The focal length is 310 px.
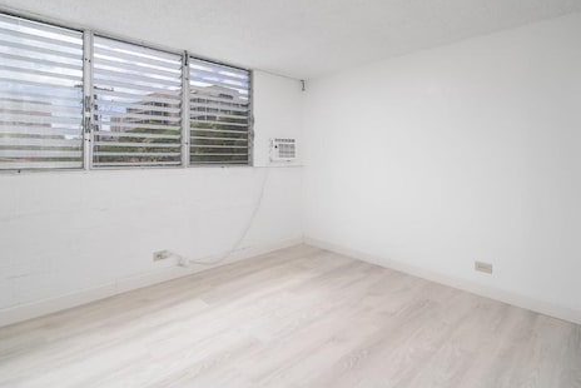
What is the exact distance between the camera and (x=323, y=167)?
14.0 ft

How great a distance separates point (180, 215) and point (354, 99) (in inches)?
97.3

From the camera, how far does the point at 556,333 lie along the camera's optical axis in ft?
7.94

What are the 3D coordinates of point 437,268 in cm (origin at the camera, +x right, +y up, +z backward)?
(147, -74, -330)

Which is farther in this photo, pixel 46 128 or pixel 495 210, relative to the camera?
pixel 495 210

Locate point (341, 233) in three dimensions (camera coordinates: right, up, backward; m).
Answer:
(0.64, -0.50, -4.13)

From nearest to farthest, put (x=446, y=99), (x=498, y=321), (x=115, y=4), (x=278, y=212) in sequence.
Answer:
(x=115, y=4) → (x=498, y=321) → (x=446, y=99) → (x=278, y=212)

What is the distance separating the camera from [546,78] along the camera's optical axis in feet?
8.48

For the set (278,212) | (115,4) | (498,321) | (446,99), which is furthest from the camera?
(278,212)

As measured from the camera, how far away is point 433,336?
231 centimetres

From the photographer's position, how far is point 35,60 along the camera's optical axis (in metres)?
2.26

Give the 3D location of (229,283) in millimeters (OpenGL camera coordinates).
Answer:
(-621, -883, -3126)

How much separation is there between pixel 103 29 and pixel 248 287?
2681 mm

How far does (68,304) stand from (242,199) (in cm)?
199

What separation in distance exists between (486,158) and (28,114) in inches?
153

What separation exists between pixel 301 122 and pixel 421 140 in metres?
1.74

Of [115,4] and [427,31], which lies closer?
[115,4]

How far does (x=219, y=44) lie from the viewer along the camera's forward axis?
2.93 m

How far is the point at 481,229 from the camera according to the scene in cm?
301

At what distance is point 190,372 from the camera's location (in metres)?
1.83

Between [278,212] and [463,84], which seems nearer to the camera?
[463,84]

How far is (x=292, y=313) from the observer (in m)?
2.56

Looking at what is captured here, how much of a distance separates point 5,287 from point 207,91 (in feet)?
8.18
